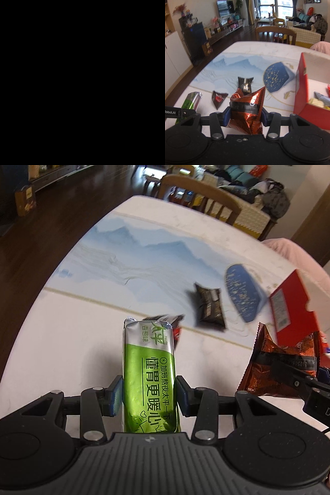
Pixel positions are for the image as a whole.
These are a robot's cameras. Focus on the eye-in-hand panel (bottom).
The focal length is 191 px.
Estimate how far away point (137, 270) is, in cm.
32.3
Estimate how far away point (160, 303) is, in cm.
29.8
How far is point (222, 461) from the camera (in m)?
0.05
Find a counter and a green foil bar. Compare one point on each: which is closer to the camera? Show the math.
Counter: at (70, 327), depth: about 24.4 cm
Green foil bar: at (150, 380), depth: about 14.3 cm
Depths: 14.3 < 24.4
Closer: green foil bar
